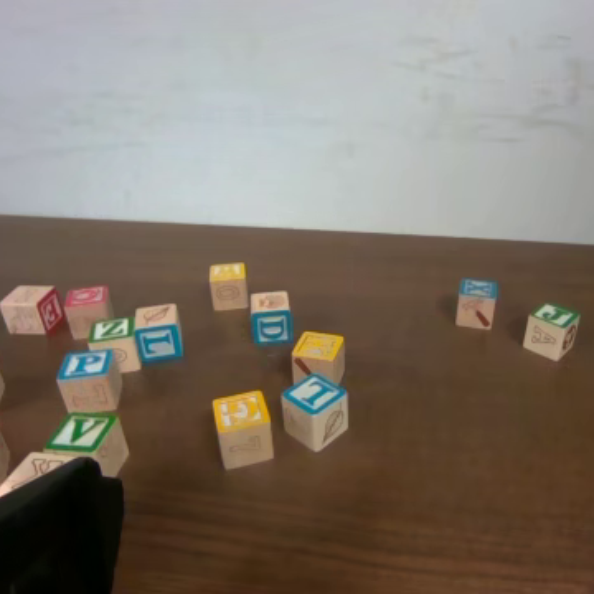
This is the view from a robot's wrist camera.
<question>Could a parallel gripper set to 2 centimeters close around the wooden block at pixel (x=315, y=398)?</question>
<answer>No</answer>
<question>Where along the depth axis is the wooden block at pixel (x=315, y=398), counting from the camera? Measure in cm. Tell me briefly.</question>
<answer>Approximately 33 centimeters.</answer>
